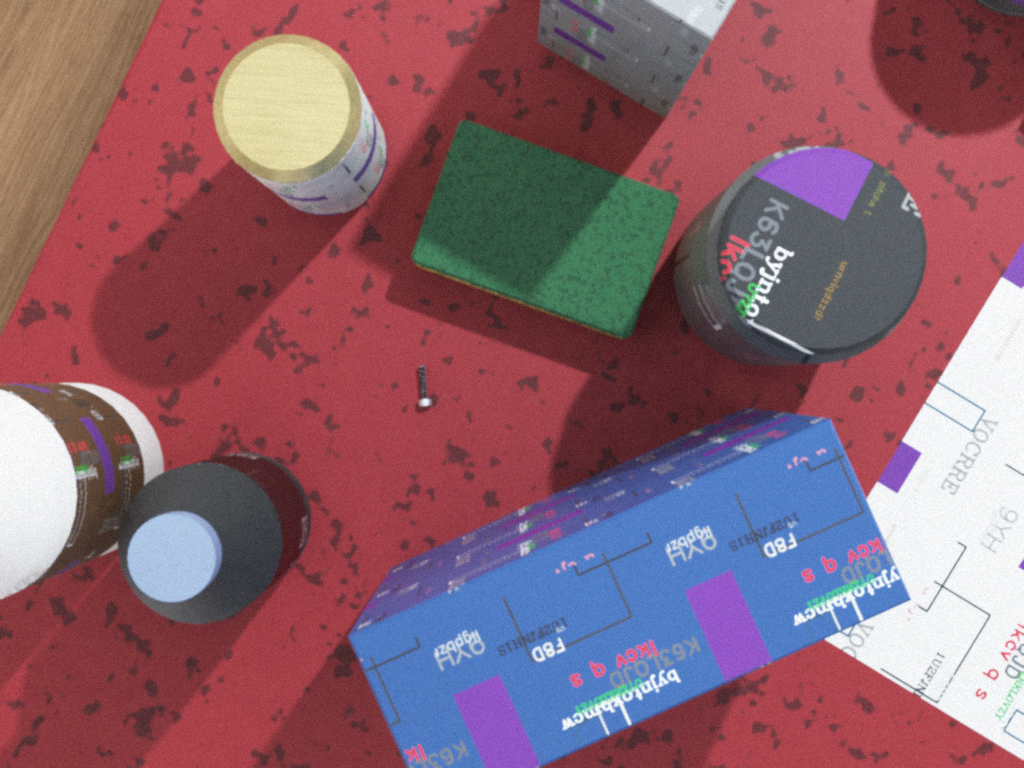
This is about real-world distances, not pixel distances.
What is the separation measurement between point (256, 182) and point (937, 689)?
0.37m

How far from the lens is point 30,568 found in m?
0.57

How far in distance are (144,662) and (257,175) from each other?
0.24 m

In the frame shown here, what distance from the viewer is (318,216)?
0.75 m

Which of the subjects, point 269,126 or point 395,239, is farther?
point 395,239

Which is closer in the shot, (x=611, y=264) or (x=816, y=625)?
(x=816, y=625)

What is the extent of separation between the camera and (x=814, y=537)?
548mm

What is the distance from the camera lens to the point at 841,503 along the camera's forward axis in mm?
548

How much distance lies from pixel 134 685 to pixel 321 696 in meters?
0.08

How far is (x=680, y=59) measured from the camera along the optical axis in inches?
24.64

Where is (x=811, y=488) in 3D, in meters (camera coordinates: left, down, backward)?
(-0.095, 0.033, -0.548)

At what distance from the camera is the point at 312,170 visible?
2.020ft

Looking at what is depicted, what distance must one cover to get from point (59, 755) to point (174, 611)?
160mm

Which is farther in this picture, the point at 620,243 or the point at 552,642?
the point at 620,243

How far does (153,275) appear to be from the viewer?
0.75 metres

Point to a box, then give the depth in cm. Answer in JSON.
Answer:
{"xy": [625, 595], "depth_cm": 54.8}

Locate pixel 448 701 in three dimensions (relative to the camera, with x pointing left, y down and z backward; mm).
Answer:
(20, 100, -548)

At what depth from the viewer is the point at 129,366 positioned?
0.75 metres

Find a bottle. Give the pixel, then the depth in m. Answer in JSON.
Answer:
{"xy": [213, 536], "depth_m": 0.596}
